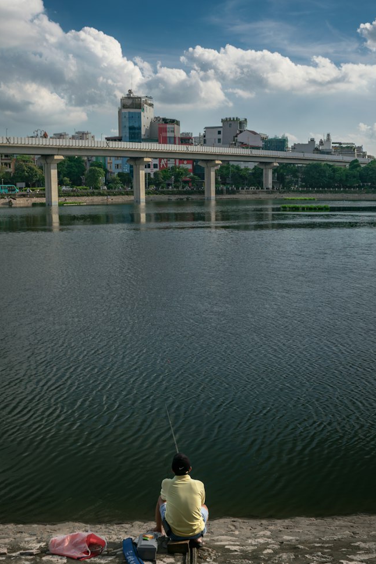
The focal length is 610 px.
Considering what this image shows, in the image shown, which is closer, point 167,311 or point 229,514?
point 229,514

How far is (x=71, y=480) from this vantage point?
973 centimetres

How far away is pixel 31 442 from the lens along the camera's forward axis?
36.4 ft

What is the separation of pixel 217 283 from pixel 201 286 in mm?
1171

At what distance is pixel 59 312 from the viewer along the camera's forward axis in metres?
21.7

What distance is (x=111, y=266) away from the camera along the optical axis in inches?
1333

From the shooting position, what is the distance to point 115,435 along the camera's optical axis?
11.3m

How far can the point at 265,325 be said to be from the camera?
1933 centimetres

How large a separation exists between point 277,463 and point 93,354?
7377mm

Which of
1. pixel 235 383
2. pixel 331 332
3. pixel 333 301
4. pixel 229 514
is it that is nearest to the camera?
pixel 229 514

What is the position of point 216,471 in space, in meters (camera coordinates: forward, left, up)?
(9.97, -0.48, -3.13)

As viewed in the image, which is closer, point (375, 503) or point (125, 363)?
point (375, 503)

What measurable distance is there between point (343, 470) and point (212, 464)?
2176 millimetres

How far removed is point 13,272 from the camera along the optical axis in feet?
105

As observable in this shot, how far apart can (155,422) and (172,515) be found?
5.16m

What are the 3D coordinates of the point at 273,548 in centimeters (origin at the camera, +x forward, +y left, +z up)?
(717, -102, -318)

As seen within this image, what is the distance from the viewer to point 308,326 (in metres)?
19.2

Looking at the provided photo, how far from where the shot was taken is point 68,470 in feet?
33.0

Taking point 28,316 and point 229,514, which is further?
point 28,316

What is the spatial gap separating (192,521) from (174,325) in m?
12.8

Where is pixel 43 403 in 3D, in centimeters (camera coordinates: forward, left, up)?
(1284, 308, -259)

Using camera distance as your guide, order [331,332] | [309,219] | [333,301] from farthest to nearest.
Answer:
[309,219] → [333,301] → [331,332]

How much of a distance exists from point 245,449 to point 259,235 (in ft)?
137
